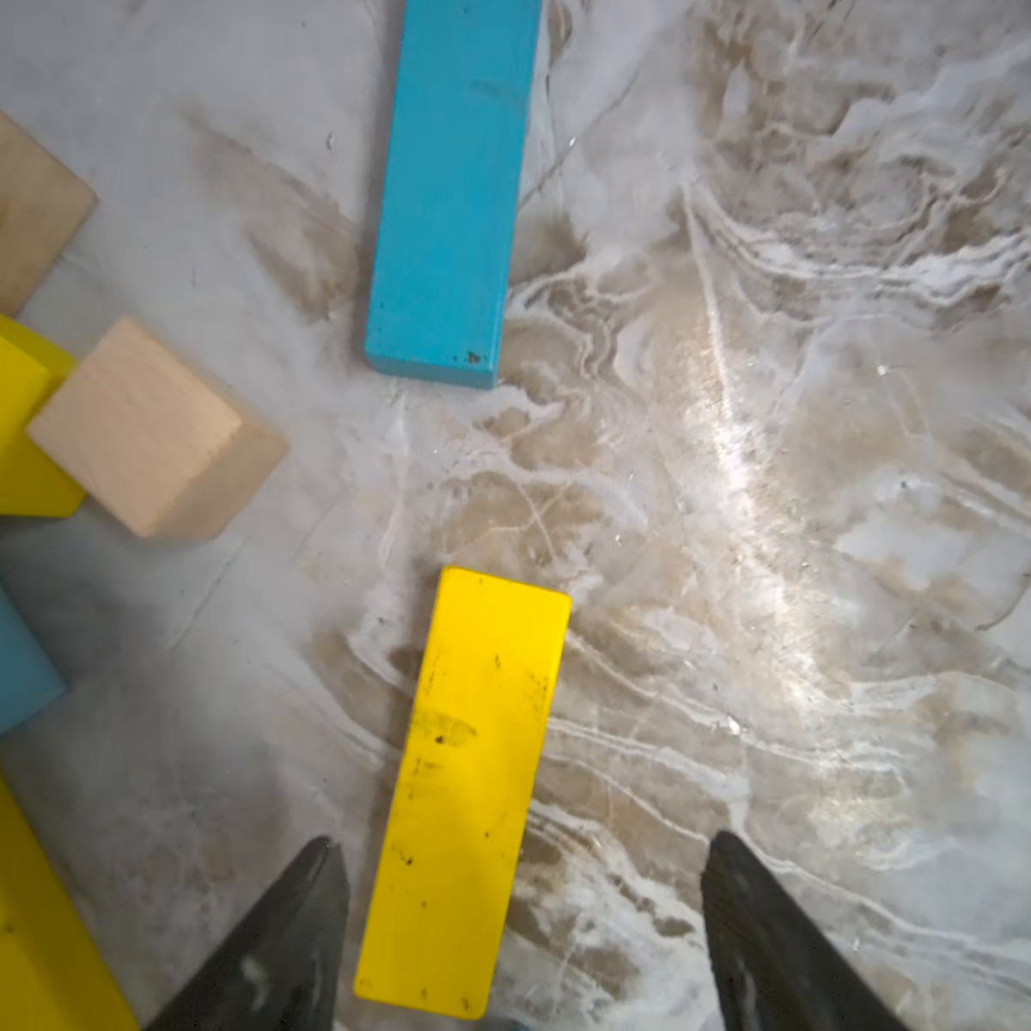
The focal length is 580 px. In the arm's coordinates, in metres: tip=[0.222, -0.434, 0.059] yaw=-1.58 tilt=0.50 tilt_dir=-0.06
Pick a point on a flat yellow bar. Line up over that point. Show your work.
Flat yellow bar: pixel (480, 759)
Spot straight below the gripper: (523, 791)
Error right in the image ≈ -0.010 m
Error up in the image ≈ 0.007 m
Image right, in the arm's axes = (cos(yaw), sin(yaw)) = (cos(-1.58), sin(-1.58)) = (-0.009, -1.000)
Image up, in the arm's axes = (-sin(yaw), cos(yaw)) = (1.000, -0.009)
Move = error right × image right + error up × image up = -0.010 × (-0.009, -1.000) + 0.007 × (1.000, -0.009) = (0.007, 0.010) m
Target = tip + move = (0.222, -0.434) + (0.007, 0.010) = (0.229, -0.424) m
Length of the move = √(0.007² + 0.010²) = 0.012 m
Lined up before the move (within 0.02 m)? 0.012 < 0.02, so yes
